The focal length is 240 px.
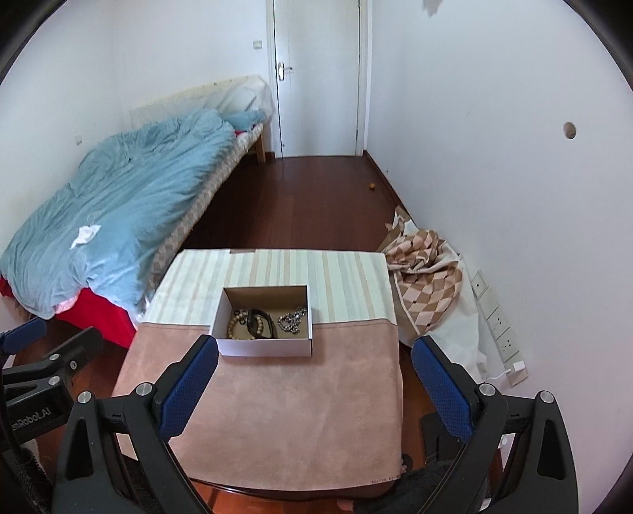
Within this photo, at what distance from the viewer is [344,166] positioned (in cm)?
221.7

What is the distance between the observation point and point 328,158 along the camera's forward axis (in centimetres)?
238.4

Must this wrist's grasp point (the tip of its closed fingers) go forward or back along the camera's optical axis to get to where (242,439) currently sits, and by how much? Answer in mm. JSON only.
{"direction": "forward", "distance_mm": 191}

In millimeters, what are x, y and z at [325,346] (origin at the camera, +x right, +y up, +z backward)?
(21, -150, -454)

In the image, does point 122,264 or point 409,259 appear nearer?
point 122,264

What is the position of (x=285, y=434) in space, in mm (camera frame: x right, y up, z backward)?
(-49, -273, -333)

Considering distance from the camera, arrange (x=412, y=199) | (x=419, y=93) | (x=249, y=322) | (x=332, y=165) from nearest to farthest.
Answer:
(x=249, y=322) → (x=419, y=93) → (x=412, y=199) → (x=332, y=165)

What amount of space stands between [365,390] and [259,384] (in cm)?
19.0

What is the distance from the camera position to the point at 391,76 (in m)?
1.31

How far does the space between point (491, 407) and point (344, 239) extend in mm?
1375

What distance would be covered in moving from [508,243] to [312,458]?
78.8 centimetres

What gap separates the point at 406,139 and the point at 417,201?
42.3cm

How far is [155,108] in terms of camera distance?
5.605 feet

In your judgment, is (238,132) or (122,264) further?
(238,132)

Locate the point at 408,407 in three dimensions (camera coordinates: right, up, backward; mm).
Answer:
(339, -500, -728)

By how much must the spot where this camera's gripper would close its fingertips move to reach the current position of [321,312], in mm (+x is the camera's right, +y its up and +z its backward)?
(12, -56, -382)

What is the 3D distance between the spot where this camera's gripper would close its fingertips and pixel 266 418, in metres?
0.32

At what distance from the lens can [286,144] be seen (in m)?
2.32

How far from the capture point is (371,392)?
0.39 metres

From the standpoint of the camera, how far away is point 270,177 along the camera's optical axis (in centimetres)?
205.3

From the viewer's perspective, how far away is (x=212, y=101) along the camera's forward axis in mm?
1762

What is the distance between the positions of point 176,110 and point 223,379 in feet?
8.33

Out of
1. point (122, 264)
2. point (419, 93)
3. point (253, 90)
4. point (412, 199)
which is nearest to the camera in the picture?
point (122, 264)

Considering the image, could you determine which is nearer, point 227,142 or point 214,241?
point 227,142

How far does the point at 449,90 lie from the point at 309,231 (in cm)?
110.9

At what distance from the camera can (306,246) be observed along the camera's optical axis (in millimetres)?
1365

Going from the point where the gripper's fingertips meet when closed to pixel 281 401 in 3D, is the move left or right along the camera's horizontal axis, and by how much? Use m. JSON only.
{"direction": "left", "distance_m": 0.058}
